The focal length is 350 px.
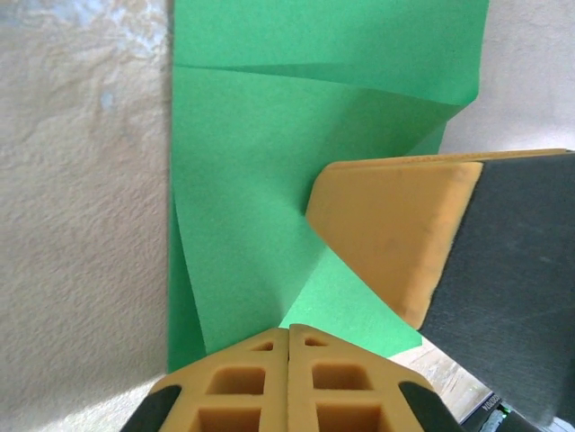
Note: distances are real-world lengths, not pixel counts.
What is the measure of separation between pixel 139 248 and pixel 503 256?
2.86 inches

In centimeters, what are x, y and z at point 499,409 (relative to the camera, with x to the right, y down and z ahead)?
(22.9, 20.6, 36.6)

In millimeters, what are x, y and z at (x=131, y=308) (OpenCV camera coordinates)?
(-34, 21, 78)

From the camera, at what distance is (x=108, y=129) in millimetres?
61

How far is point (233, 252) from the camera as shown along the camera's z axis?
0.288 feet

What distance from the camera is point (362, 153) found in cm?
10.0

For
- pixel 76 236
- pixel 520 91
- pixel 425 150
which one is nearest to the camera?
pixel 76 236

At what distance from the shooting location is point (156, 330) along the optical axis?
0.084 metres

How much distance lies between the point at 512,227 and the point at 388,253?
0.077 feet

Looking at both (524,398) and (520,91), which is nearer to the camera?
(524,398)

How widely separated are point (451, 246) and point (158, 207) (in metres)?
0.059

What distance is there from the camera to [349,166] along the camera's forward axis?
8.7cm

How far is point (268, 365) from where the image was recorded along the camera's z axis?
2.79 inches

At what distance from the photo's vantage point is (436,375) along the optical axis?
0.231 m

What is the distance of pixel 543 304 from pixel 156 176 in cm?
7.9

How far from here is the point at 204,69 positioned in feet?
0.221

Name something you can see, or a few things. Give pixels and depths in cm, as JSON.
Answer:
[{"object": "sheet", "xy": [260, 180], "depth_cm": 8.5}]
